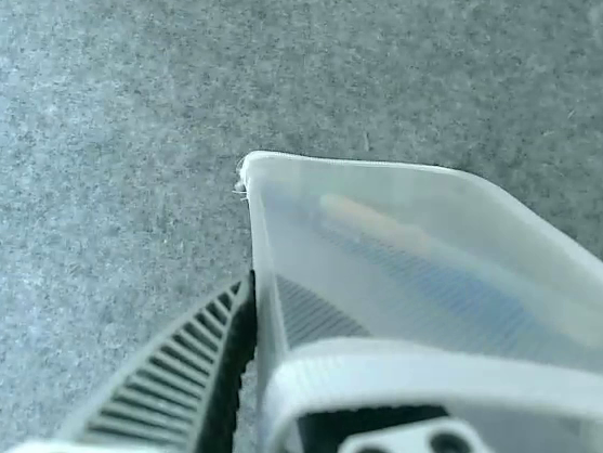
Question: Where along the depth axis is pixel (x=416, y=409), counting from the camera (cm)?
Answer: 9 cm

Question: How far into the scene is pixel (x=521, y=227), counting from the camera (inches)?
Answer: 11 in

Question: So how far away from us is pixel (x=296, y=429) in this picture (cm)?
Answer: 9 cm

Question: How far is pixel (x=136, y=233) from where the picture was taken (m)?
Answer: 0.29 m

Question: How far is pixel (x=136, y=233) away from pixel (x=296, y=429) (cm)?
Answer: 22 cm

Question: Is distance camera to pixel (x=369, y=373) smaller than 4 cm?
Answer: no

